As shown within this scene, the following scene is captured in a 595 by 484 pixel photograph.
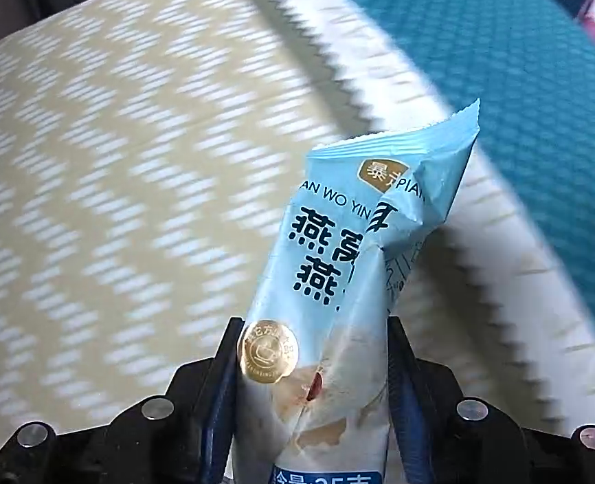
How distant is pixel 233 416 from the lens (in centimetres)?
9.0

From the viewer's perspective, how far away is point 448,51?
23.0 cm

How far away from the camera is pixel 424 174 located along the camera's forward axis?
9.9cm

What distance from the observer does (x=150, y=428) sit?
0.230ft

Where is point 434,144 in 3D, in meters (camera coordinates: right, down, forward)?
(0.035, -0.025, 0.102)

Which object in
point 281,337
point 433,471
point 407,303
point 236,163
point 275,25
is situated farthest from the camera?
point 275,25

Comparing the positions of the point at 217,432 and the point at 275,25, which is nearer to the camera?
the point at 217,432

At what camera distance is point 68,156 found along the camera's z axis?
0.20 metres

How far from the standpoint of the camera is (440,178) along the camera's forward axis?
10.0cm

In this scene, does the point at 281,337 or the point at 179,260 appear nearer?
the point at 281,337

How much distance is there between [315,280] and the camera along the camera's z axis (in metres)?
0.10

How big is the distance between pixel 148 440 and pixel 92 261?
129 millimetres

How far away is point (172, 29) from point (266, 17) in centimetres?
6.2

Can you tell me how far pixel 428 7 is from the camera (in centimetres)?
25.0

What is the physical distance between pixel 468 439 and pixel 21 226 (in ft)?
0.69

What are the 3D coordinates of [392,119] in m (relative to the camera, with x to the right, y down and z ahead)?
(0.048, -0.062, 0.206)

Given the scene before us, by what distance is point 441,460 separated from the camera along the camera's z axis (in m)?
0.07

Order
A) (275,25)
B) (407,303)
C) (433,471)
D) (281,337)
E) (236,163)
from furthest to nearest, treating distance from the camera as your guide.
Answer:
(275,25) → (236,163) → (407,303) → (281,337) → (433,471)

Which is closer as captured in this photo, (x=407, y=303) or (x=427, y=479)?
(x=427, y=479)

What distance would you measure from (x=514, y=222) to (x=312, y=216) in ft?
0.41

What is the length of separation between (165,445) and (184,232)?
0.12 m

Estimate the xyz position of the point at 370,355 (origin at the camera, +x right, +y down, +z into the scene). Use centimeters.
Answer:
(1.5, 2.4, 8.7)

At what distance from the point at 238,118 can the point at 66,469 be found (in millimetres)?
179
